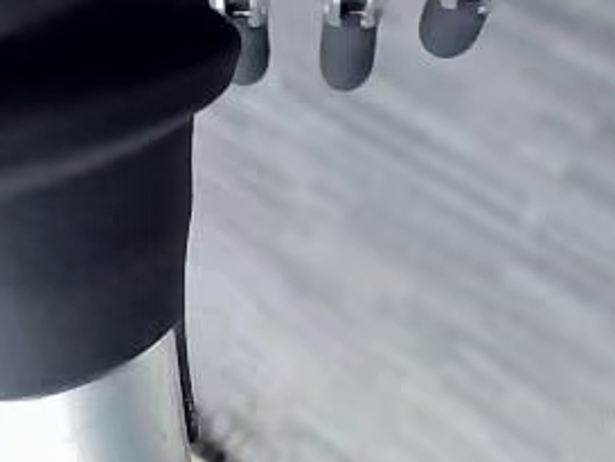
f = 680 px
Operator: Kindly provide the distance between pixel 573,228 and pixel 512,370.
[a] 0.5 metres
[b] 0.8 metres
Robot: a
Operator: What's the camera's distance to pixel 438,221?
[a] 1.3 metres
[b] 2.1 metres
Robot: a
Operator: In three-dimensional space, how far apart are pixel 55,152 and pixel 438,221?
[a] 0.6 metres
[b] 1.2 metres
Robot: b
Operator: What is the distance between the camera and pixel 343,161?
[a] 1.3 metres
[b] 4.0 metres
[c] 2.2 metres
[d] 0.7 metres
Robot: a
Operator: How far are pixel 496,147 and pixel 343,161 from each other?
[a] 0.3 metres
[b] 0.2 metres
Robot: a
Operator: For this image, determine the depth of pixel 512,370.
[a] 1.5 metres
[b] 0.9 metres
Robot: a
